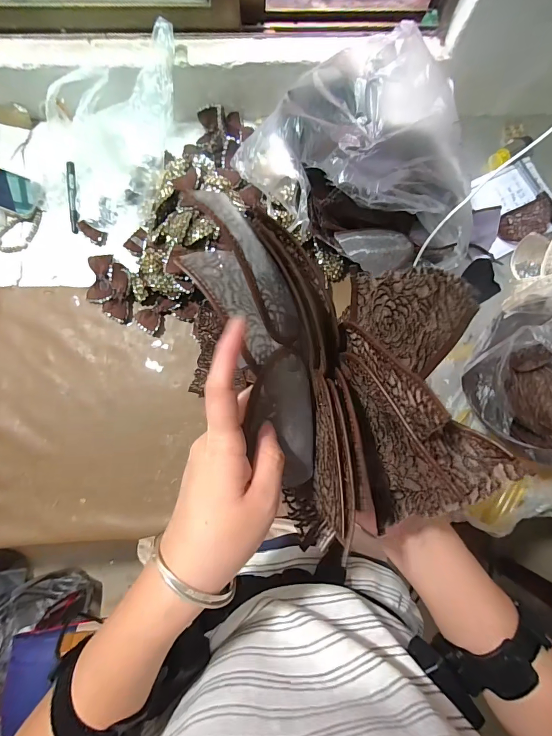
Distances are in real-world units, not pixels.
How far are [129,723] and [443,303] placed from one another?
0.334 m

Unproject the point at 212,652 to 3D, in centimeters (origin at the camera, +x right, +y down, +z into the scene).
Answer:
(-5.1, 22.8, 29.2)

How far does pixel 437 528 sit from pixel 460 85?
30.68 inches

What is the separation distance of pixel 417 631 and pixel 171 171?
0.764 metres

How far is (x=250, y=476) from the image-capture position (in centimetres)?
23.0

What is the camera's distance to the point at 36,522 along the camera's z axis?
611 mm

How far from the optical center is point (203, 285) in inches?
9.76

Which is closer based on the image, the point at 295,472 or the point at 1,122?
the point at 295,472

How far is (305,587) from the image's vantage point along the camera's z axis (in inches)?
12.92

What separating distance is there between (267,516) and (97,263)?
0.629 m

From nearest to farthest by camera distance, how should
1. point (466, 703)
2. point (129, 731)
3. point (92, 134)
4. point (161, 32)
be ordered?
point (129, 731) → point (466, 703) → point (161, 32) → point (92, 134)

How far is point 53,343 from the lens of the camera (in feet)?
2.159

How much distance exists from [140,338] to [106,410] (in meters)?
0.145

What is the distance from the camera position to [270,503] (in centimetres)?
22.3

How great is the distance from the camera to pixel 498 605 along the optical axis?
29.2 centimetres

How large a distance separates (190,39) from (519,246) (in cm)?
69.2

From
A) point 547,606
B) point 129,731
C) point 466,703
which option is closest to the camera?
point 129,731

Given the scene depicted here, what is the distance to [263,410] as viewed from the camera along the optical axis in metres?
0.264

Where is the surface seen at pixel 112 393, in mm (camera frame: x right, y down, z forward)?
(-300, 47, 665)

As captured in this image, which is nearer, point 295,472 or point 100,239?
point 295,472

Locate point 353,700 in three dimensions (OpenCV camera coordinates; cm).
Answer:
(5.2, 22.5, 24.6)

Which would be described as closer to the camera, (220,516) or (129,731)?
(220,516)

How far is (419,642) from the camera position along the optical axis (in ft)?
1.026
